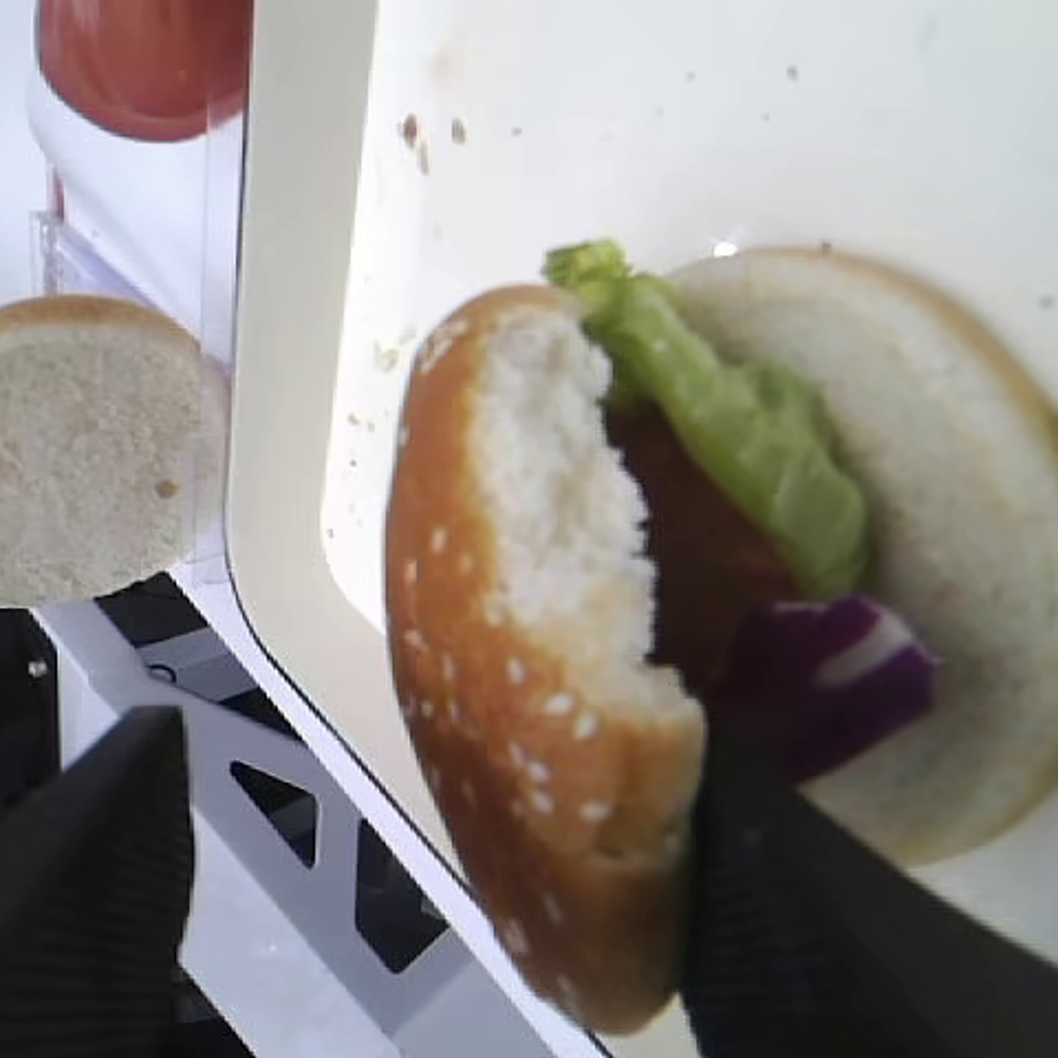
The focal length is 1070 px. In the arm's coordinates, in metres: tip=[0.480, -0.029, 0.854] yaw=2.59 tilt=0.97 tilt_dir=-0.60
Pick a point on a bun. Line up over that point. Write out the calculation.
Bun: pixel (47, 450)
Spot straight below the gripper: (703, 680)
Gap right in the image ≈ -0.191 m
Gap up in the image ≈ -0.012 m (as if seen from straight overhead; perspective puts the point's pixel above the landing spot)
Image right, in the arm's axes = (cos(yaw), sin(yaw)) = (cos(2.59), sin(2.59)) = (-0.852, 0.524)
Image up, in the arm's axes = (-sin(yaw), cos(yaw)) = (-0.524, -0.852)
Move = gap right × image right + gap up × image up = -0.191 × (-0.852, 0.524) + (-0.012) × (-0.524, -0.852) = (0.169, -0.090) m
New position = tip + move = (0.480, -0.029) + (0.169, -0.090) = (0.649, -0.119) m
Length of the move = √(0.169² + (-0.090)²) = 0.191 m
Lined up already (within 0.02 m)? 0.191 ≥ 0.02, so no
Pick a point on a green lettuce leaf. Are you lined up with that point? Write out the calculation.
Green lettuce leaf: pixel (748, 419)
Spot straight below the gripper: (703, 680)
Gap right in the image ≈ 0.003 m
Gap up in the image ≈ 0.036 m
Image right, in the arm's axes = (cos(yaw), sin(yaw)) = (cos(2.59), sin(2.59)) = (-0.852, 0.524)
Image up, in the arm's axes = (-sin(yaw), cos(yaw)) = (-0.524, -0.852)
Move = gap right × image right + gap up × image up = 0.003 × (-0.852, 0.524) + 0.036 × (-0.524, -0.852) = (-0.021, -0.029) m
New position = tip + move = (0.480, -0.029) + (-0.021, -0.029) = (0.459, -0.058) m
Length of the move = √((-0.021)² + (-0.029)²) = 0.036 m
Lined up (within 0.02 m)? 0.036 ≥ 0.02, so no
